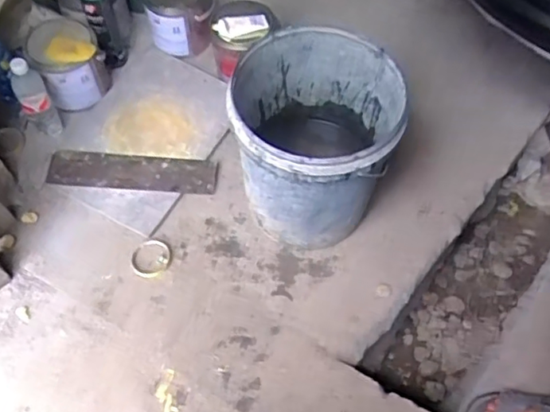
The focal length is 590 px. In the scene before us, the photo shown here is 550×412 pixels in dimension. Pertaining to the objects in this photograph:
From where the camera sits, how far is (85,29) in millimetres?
1353

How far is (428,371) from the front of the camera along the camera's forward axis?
133.1 cm

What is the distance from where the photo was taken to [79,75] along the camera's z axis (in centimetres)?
133.5

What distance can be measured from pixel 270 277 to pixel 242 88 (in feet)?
1.308

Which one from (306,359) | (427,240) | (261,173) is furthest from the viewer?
(427,240)

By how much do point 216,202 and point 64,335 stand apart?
0.414m

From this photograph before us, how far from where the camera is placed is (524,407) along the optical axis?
1.043 metres

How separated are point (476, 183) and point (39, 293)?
1.032 metres

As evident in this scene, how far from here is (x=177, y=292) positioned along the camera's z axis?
48.19 inches

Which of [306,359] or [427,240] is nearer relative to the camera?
[306,359]

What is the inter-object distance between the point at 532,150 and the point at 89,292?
115.5cm

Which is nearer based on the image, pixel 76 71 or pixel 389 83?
pixel 389 83

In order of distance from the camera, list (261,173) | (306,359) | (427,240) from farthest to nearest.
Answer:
(427,240) > (306,359) > (261,173)

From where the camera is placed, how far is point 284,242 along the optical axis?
1.258m

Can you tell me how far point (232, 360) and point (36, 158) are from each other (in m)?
0.660

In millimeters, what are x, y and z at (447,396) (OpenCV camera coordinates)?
(385, 424, 1304)

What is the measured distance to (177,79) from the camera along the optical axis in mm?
1501

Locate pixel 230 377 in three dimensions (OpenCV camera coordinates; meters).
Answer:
(-0.085, 0.328, 1.135)

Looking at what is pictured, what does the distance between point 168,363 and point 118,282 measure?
0.202 metres

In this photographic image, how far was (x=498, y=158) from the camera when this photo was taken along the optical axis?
150.6 centimetres

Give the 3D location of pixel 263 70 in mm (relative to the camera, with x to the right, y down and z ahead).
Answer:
(-20, -251, 1093)

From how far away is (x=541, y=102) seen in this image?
60.09 inches

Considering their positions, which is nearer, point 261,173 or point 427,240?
point 261,173
